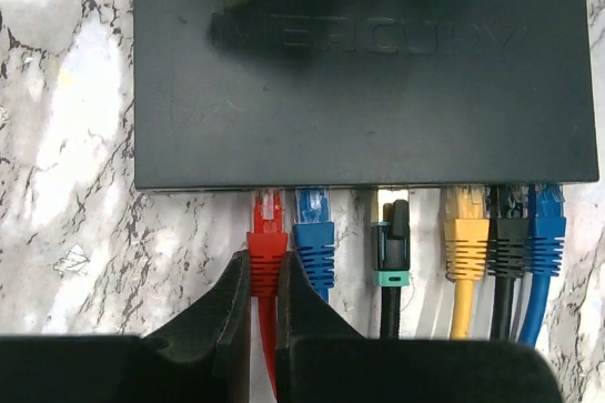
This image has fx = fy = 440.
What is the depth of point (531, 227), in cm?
15.8
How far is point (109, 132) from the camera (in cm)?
15.4
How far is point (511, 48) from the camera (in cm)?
15.1
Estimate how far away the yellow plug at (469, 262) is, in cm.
14.7
